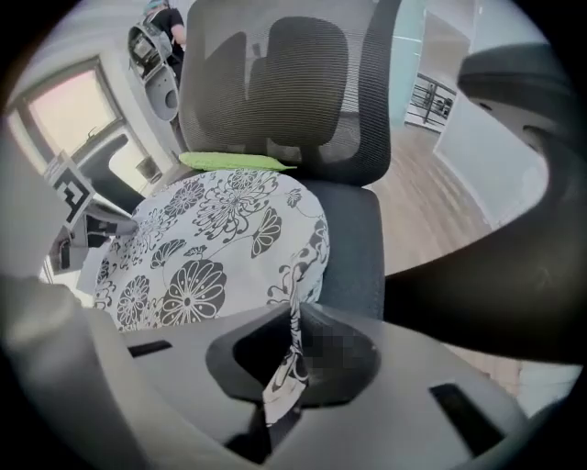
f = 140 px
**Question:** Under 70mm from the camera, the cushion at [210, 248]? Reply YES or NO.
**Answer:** NO

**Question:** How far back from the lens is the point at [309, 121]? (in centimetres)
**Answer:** Around 18.7cm.

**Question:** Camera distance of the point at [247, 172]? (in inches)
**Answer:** Somewhere near 9.6in.

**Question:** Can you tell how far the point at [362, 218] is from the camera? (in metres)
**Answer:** Depth: 0.174m.

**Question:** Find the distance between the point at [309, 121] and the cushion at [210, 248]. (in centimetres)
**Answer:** That's roughly 24.0cm.

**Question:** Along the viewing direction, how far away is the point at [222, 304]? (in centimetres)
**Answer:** Estimated at 11.5cm.

